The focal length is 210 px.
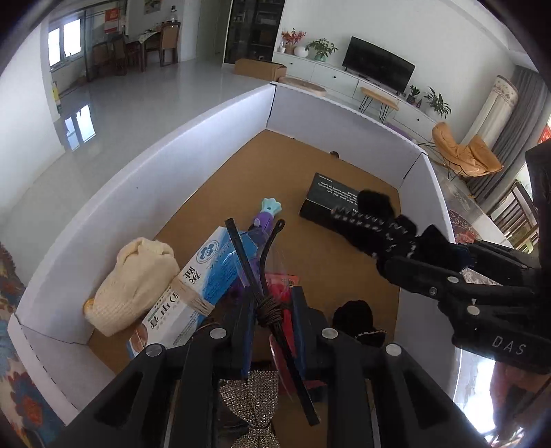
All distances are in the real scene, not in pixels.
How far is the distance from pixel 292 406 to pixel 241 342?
5.33 inches

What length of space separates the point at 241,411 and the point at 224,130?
0.30m

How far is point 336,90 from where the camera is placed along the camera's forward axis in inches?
84.43

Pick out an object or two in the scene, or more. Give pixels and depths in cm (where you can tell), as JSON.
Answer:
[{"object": "glittery bow", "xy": [251, 400], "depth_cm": 12.0}, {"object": "purple toy", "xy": [265, 221], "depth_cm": 24.0}, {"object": "black carton", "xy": [331, 203]}, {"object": "white box", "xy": [145, 162], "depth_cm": 15.6}]

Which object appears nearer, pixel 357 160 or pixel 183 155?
pixel 183 155

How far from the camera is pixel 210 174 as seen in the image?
0.28 m

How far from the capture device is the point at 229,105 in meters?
0.23

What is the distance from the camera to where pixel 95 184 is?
922 millimetres

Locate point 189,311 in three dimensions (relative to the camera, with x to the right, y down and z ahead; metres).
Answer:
(-0.061, 0.055, 0.148)

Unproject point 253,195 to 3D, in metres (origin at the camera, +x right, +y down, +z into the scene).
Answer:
(-0.021, -0.058, 0.276)

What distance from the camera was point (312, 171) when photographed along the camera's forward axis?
33.0 cm

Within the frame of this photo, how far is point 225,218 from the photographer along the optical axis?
9.76 inches

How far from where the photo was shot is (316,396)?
14.9cm

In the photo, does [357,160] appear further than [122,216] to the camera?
Yes

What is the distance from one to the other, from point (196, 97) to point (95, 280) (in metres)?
2.17

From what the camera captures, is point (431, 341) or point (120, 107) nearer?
point (431, 341)

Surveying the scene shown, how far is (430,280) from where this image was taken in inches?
3.88

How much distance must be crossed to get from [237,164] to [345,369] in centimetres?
30.4
